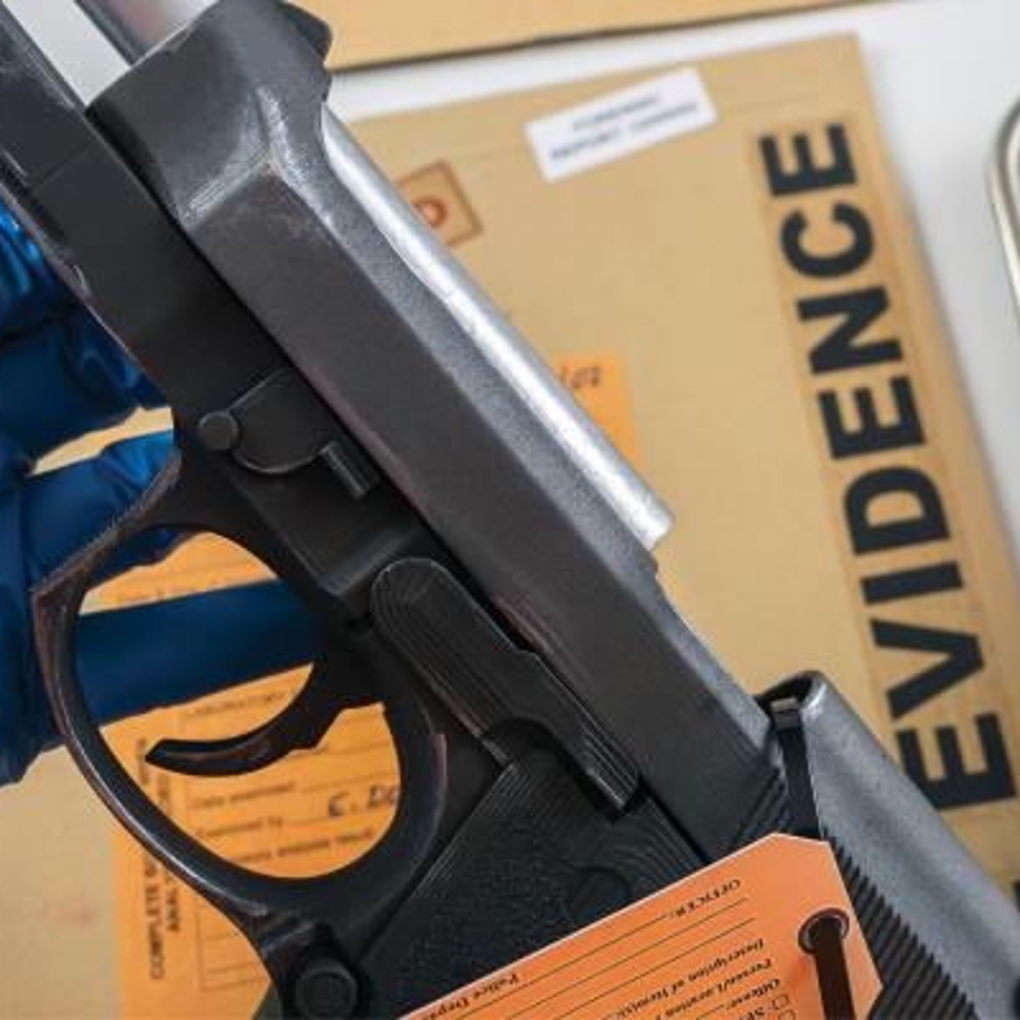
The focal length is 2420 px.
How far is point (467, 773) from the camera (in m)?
0.338
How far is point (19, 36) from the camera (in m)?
0.320
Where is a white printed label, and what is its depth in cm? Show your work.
Location: (620, 123)
Opposite edges: (536, 154), (707, 93)
Apparent size = √((707 - 536)² + (154 - 93)²) = 182 px
Actual size ≈ 3.6 cm
Distance from the camera = focal length × actual size / apparent size = 2420 × 3.6 / 182 = 47.9 cm
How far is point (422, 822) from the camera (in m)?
0.337
